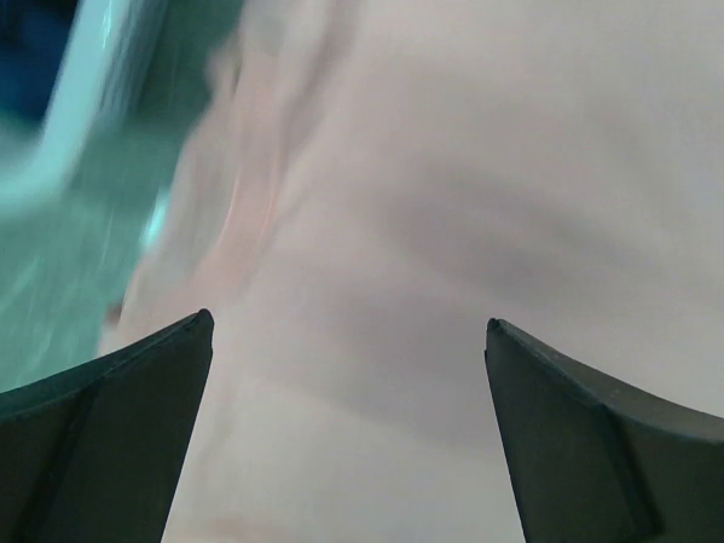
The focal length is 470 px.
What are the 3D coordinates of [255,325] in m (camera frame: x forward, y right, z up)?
(0.277, -0.062, -0.032)

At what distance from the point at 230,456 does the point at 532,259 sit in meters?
0.218

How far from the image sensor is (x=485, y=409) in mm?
283

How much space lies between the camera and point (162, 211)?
10.45 inches

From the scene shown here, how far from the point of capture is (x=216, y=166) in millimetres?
260

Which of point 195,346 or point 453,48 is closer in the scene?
point 195,346

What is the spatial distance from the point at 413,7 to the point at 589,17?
0.296 feet

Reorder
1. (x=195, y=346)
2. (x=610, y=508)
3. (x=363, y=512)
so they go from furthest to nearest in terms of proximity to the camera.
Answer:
(x=363, y=512) → (x=195, y=346) → (x=610, y=508)

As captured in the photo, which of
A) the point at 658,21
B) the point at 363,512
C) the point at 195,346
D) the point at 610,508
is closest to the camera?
the point at 610,508

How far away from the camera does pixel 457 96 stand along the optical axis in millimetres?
249

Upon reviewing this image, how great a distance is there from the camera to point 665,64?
0.242m

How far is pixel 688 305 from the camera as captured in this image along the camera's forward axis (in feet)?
0.878

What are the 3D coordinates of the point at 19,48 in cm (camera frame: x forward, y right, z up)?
(18.2, -13.2, 8.6)

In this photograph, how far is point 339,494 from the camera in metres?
0.298

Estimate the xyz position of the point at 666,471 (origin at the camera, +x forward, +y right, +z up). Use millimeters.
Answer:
(59, 38, -25)

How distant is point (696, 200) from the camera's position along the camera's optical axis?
0.839 feet

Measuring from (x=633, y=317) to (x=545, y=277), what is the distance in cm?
5.8

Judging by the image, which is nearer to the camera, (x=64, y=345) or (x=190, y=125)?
(x=190, y=125)

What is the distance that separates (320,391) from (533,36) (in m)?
0.228

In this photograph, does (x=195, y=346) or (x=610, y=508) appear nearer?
(x=610, y=508)

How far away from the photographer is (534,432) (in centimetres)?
10.5

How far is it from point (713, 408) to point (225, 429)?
29.6cm

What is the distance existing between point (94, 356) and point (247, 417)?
0.099 m
